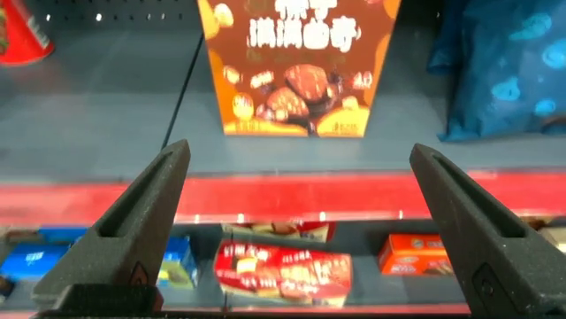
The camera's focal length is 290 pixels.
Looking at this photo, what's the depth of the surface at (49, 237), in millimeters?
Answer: Its depth is about 513 millimeters.
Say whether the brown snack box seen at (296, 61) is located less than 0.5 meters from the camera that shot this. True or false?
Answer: true
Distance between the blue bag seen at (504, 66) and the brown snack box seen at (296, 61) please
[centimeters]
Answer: About 17.2 centimeters apart.
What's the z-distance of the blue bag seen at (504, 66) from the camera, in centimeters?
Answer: Approximately 23.4 centimeters.
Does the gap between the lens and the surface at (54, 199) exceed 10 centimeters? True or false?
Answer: true
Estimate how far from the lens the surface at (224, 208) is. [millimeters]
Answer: Estimated at 256 millimeters.
